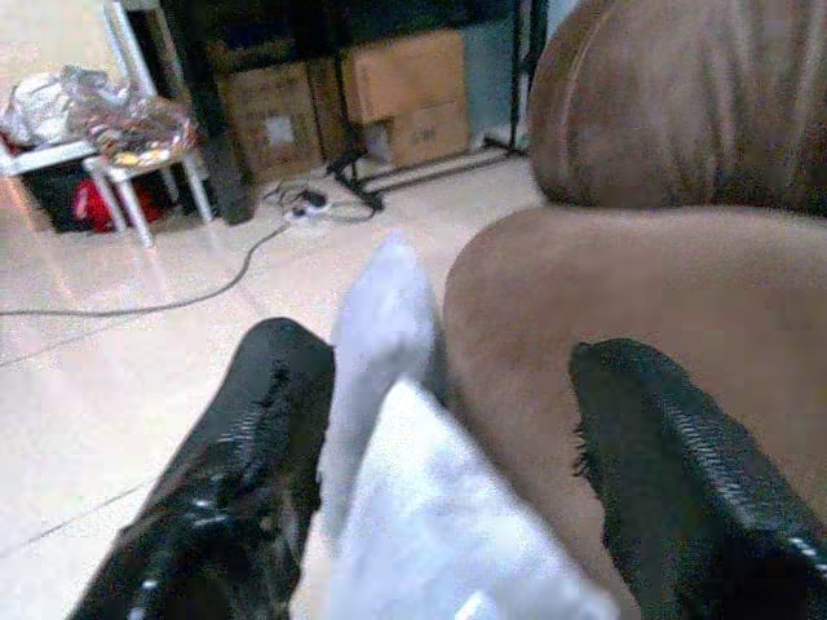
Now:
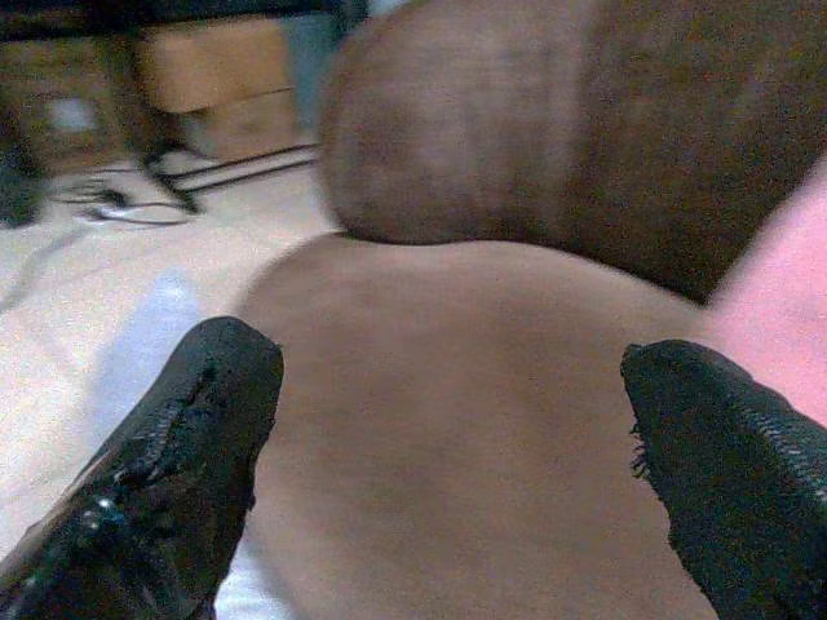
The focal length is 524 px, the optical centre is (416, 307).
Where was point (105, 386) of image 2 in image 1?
[353, 320]
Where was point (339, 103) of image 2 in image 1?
[561, 69]
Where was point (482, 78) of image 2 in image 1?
[717, 31]
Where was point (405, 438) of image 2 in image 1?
hidden
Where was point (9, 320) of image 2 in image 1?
[235, 297]
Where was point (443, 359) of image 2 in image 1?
[690, 302]
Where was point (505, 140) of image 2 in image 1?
[740, 96]
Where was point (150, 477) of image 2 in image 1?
on the gripper
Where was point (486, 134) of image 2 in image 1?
[717, 92]
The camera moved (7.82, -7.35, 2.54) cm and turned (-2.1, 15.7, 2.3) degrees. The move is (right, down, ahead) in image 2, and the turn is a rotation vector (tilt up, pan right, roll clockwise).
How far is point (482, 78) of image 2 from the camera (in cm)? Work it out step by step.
Same point in image 1: (717, 31)
Lens distortion: small
Corrected for the turn = (717, 31) rotated by (2.1, -15.7, -2.3) degrees = (542, 28)
Shift in x = 542 − 482 = 60 px
Pixels from centre = 542 − 416 = 126 px
Depth = (focal length × move right − pixels from centre × move ahead) ÷ shift = (524 × 7.82 − 126 × 2.54) ÷ 60 = (4097.68 − 320.04) ÷ 60 = 3777.64 ÷ 60 = 63.0 cm
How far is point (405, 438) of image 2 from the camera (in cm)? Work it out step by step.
Same point in image 1: hidden, so can't triangulate
Estimated depth ≈ 39.1 cm
